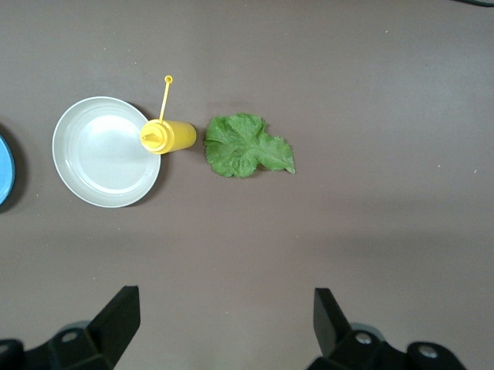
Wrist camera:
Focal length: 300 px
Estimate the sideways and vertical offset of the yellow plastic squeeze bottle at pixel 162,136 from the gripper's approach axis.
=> Left 100 millimeters, up 97 millimeters
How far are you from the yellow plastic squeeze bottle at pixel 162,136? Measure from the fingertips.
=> About 276 millimeters
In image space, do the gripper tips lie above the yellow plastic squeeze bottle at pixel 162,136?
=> No
